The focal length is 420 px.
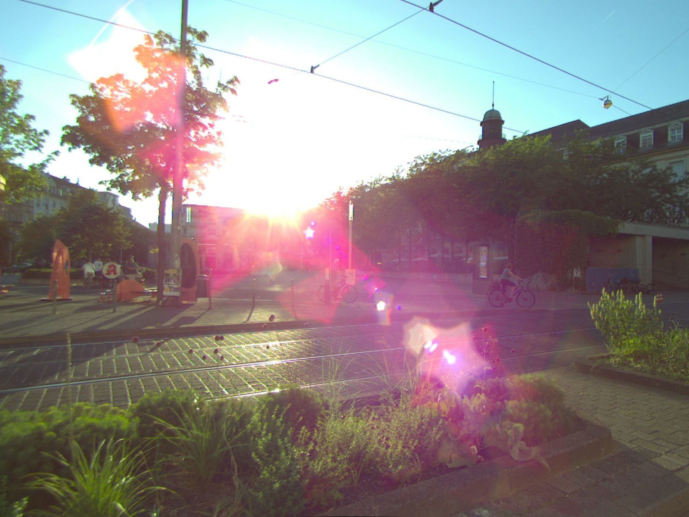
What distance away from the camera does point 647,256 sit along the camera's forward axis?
126 ft

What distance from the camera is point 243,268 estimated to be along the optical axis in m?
46.9

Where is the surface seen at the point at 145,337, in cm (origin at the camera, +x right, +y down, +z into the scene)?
(-395, 151, 849)

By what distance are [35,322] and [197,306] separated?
4453 millimetres

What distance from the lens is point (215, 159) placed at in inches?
605

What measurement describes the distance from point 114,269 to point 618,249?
3319 centimetres

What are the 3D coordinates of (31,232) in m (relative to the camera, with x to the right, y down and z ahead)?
(-38.77, -3.04, 53.41)

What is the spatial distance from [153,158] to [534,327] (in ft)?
43.5

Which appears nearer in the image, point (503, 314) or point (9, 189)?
point (503, 314)

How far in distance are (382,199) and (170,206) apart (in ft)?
111

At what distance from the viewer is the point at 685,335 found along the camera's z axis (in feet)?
21.4

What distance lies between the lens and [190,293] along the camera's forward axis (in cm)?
1610

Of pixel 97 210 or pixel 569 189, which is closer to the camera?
pixel 97 210

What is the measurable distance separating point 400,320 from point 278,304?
522 centimetres

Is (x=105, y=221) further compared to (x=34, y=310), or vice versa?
(x=105, y=221)

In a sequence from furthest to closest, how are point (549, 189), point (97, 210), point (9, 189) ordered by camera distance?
point (549, 189)
point (97, 210)
point (9, 189)

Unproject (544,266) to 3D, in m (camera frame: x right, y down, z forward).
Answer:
(13.12, 0.52, 27.57)

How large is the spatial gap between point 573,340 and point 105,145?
14353 mm

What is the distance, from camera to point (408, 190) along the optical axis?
3898 centimetres

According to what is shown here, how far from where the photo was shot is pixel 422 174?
4245 cm

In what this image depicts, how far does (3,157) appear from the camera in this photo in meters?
20.6

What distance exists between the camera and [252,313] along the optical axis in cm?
1273

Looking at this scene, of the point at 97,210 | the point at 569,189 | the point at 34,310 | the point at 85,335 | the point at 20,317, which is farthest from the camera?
the point at 569,189
